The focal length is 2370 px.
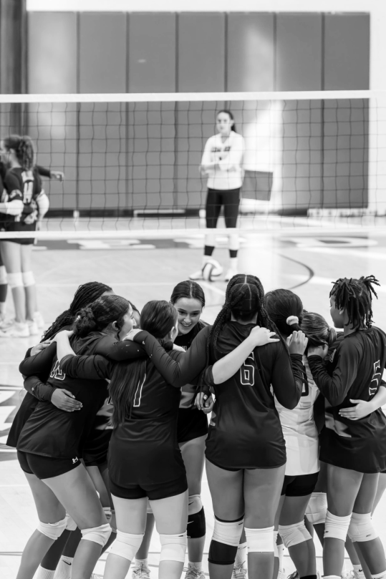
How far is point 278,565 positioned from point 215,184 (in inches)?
632

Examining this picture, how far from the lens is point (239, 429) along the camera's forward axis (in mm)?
8740

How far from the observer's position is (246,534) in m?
8.91

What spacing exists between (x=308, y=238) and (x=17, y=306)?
47.7 feet

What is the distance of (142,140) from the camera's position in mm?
36898

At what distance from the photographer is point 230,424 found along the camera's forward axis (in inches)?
346

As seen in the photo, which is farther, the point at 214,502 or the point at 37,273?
the point at 37,273

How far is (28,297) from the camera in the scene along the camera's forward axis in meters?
21.0

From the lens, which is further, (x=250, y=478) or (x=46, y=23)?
(x=46, y=23)

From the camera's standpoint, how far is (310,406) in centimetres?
936

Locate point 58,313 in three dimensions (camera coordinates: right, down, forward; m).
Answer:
(-1.29, 0.23, 22.78)

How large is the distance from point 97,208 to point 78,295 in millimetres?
27680

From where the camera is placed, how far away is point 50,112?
120 feet

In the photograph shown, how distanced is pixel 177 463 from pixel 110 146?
28391mm

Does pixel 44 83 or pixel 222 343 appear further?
pixel 44 83

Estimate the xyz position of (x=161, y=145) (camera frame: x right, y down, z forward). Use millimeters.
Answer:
(-494, -2258, 37246)

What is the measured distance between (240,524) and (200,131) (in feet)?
93.3

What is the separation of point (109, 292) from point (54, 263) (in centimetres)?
2048

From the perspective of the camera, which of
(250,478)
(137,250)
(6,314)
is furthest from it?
(137,250)

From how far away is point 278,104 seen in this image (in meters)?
37.5

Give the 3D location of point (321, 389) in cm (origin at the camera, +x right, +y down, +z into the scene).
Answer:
(49, 38, 905)

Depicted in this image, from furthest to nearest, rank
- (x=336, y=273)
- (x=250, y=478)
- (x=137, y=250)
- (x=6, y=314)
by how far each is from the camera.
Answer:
(x=137, y=250)
(x=336, y=273)
(x=6, y=314)
(x=250, y=478)

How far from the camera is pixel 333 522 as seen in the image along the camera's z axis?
360 inches
